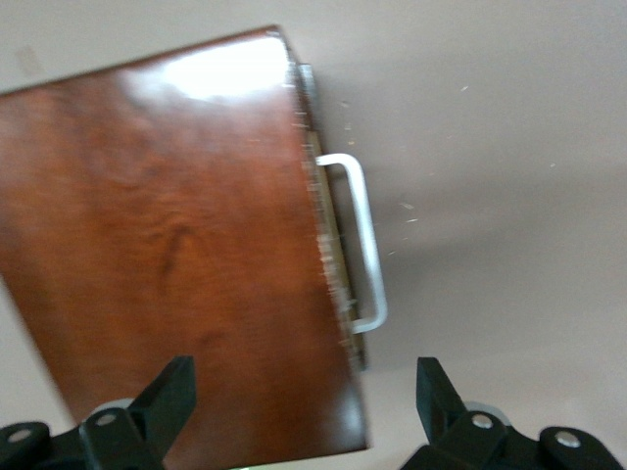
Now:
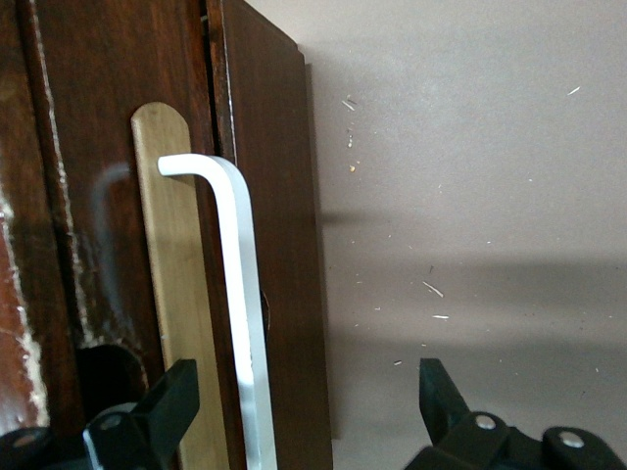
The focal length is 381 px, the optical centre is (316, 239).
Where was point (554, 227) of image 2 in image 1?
[462, 162]
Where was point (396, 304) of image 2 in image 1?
[385, 219]
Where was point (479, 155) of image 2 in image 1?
[422, 127]
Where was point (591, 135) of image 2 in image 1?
[474, 112]
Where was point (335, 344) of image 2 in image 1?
[351, 252]
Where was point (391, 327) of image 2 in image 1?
[384, 234]
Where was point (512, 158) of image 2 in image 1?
[439, 127]
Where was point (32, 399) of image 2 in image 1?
[321, 260]
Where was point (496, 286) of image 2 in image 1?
[438, 198]
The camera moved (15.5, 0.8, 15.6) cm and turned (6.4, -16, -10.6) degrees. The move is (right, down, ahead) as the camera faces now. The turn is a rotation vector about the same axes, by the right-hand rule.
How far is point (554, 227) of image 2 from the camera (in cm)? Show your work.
Same point in image 1: (462, 162)
Lens distortion: small
Without the rotation = (462, 162) rotated by (-6.4, 16, 10.6) degrees = (609, 239)
Parallax in x = 609 - 554 = 55 px
Pixels from centre = 609 - 316 = 293 px
Depth = (focal length * move right - pixels from centre * move ahead) / parallax = (381 * 15.5 - 293 * 15.6) / 55 = (5905.5 - 4570.8) / 55 = 1334.7 / 55 = 24.3 cm
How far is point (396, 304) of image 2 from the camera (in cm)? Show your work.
Same point in image 1: (385, 219)
Lens distortion: small
Without the rotation = (385, 219) rotated by (-6.4, 16, 10.6) degrees = (503, 287)
Parallax in x = 503 - 396 = 107 px
Pixels from centre = 503 - 316 = 187 px
Depth = (focal length * move right - pixels from centre * move ahead) / parallax = (381 * 15.5 - 187 * 15.6) / 107 = (5905.5 - 2917.2) / 107 = 2988.3 / 107 = 27.9 cm
